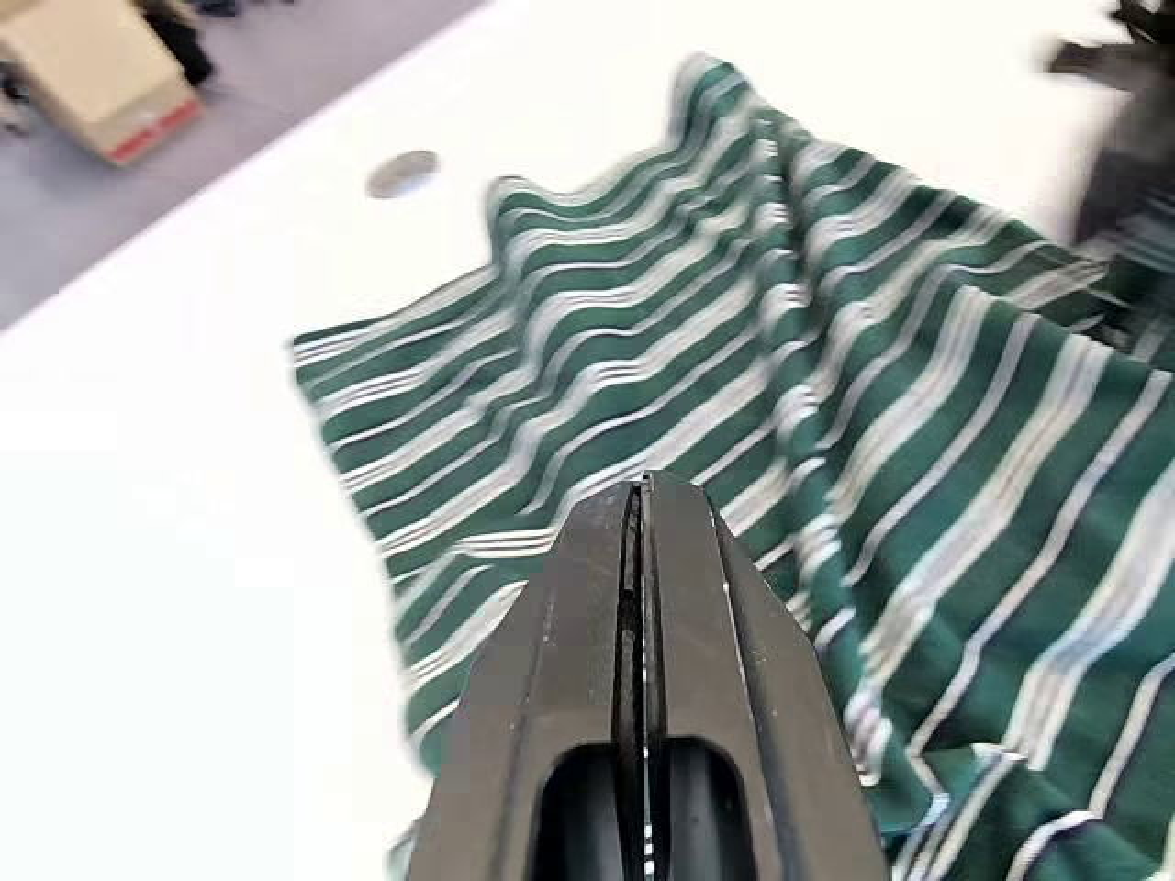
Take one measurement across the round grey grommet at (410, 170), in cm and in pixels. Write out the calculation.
Real size ≈ 5.7 cm
Edge pixels: (364, 189), (439, 159)
Size in pixels = √((439 - 364)² + (189 - 159)²) = 81 px
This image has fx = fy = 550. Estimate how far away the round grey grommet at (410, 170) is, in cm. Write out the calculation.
Distance = focal length · real size / size in pixels = 550 · 5.7 / 81 = 38.7 cm
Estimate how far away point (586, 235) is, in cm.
30.8
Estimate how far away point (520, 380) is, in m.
0.270
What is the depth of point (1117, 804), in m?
0.145
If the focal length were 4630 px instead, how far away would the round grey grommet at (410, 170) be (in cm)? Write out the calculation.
Distance = focal length · real size / size in pixels = 4630 · 5.7 / 81 = 325.8 cm
